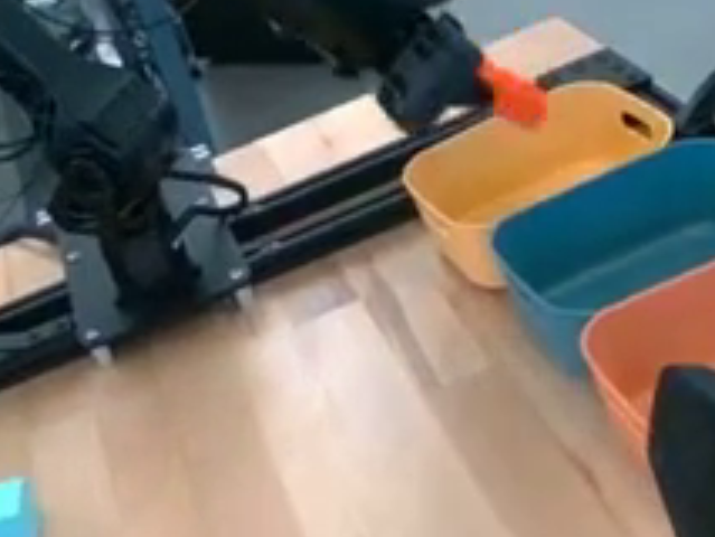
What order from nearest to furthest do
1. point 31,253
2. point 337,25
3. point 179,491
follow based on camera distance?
1. point 337,25
2. point 179,491
3. point 31,253

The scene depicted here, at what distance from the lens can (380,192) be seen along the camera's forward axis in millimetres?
788

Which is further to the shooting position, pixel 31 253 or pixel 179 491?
pixel 31 253

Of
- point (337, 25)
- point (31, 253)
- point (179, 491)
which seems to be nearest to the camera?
point (337, 25)

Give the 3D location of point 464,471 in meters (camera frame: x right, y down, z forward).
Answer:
(0.054, 0.107, 0.592)

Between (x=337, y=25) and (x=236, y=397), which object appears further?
(x=236, y=397)

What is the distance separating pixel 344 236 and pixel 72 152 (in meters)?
0.203

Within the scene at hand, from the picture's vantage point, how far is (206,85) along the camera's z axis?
2826mm

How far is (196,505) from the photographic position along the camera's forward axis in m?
0.611

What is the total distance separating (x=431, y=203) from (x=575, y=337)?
0.175 meters

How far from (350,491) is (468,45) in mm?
245

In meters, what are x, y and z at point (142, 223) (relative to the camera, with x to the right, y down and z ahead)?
(-0.147, -0.031, 0.724)

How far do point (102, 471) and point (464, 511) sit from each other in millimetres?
223

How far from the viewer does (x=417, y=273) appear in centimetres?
73.3

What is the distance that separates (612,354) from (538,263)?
4.15 inches

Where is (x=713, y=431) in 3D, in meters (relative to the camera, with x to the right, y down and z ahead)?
(0.031, 0.014, 0.102)

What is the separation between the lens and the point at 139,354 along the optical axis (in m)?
0.731

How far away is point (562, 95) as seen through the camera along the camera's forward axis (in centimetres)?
74.5

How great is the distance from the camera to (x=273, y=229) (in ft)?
2.610

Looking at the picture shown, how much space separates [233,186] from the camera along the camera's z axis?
79.5cm

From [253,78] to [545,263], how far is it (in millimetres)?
2221

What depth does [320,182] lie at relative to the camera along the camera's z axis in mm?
812

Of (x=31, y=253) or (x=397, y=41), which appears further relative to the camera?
(x=31, y=253)
